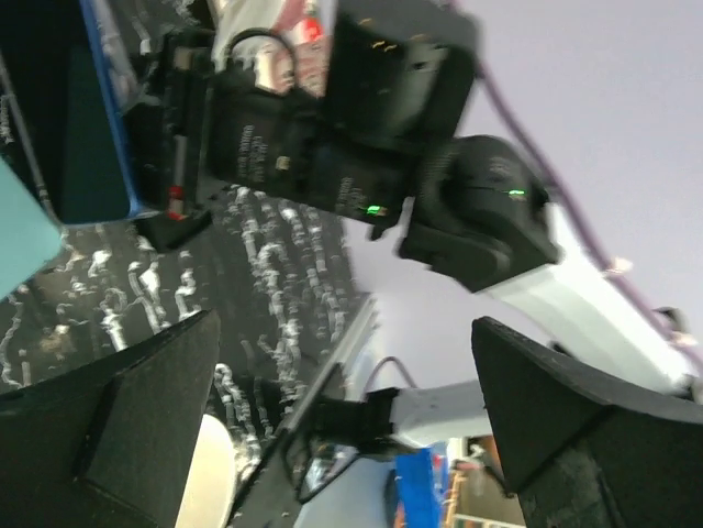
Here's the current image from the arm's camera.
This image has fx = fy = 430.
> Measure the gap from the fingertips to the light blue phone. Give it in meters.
About 0.226 m straight-line.
